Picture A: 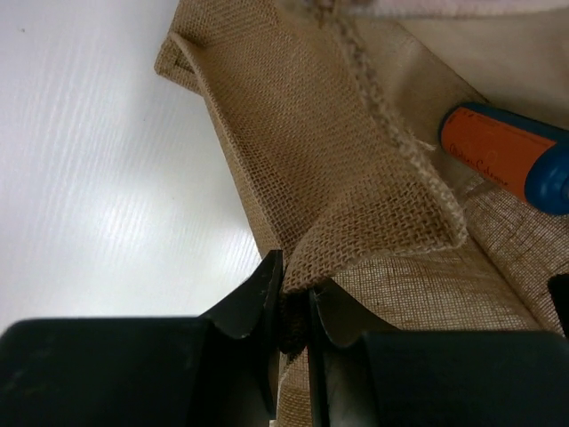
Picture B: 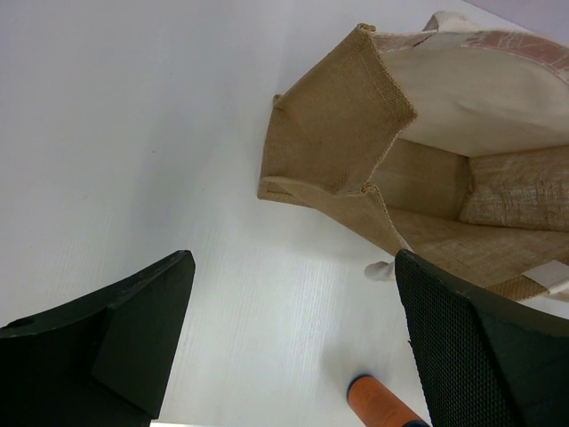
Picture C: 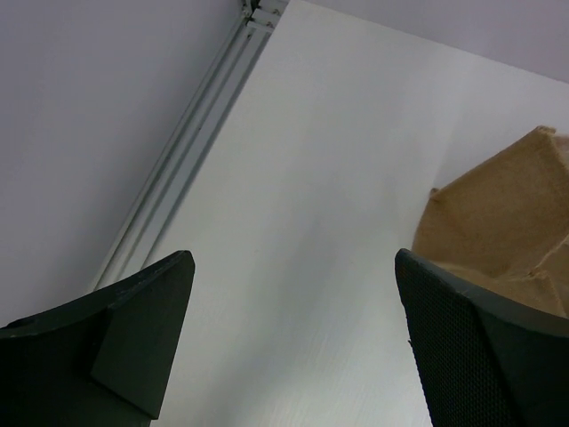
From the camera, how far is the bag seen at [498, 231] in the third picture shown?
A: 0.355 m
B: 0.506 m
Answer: A
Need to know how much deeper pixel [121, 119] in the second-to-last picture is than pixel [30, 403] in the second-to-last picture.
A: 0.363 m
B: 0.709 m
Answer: A
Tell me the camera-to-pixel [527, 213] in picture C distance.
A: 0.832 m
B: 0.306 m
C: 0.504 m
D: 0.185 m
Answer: B
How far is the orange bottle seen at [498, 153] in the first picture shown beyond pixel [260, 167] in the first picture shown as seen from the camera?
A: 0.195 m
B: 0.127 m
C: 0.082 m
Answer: B
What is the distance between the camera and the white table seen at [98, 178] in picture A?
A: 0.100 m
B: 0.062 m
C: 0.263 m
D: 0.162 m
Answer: C
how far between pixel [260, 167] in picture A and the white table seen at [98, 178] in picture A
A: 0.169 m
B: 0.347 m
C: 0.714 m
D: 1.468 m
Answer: A
